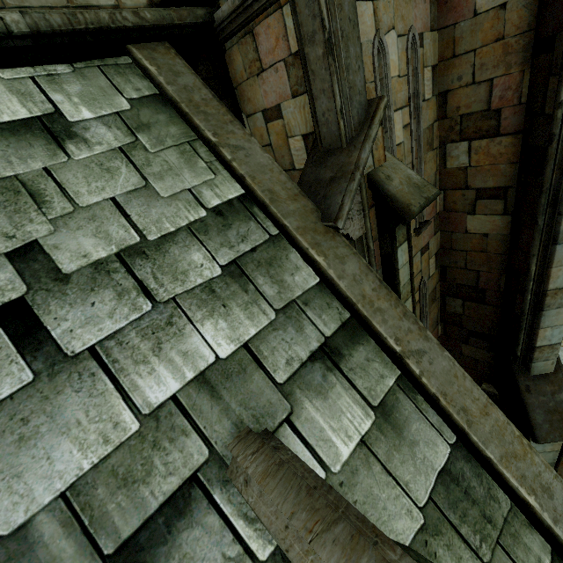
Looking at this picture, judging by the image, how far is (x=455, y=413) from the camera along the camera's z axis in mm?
2863

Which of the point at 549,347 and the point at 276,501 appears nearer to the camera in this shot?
the point at 276,501

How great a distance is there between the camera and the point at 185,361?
2340 mm

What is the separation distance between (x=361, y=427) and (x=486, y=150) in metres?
5.26

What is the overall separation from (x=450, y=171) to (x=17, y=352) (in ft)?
22.5

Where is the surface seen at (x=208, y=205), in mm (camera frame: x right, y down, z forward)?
(-789, -827, 3059)

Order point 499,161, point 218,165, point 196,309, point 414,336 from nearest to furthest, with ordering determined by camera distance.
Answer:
point 196,309 < point 414,336 < point 218,165 < point 499,161

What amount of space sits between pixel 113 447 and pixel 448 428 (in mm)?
3078

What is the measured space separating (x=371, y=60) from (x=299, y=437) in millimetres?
4536

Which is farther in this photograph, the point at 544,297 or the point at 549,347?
the point at 549,347

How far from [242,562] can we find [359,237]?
3.39 metres

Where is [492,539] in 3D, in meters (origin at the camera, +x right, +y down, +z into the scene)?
(1.95, 2.40, 2.61)

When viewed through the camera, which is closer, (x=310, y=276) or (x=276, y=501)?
(x=276, y=501)

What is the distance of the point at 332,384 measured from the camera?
270 centimetres

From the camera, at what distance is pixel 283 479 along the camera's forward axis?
186 cm

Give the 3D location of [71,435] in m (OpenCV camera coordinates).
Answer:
(-1.43, 1.05, 1.92)

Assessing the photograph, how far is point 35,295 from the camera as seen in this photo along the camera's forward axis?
218 cm

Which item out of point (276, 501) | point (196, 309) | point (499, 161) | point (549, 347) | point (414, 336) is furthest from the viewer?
point (549, 347)

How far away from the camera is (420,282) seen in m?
6.13

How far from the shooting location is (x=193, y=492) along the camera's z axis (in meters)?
2.03

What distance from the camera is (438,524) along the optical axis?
250 cm

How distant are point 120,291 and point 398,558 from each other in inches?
101

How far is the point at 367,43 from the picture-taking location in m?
3.56
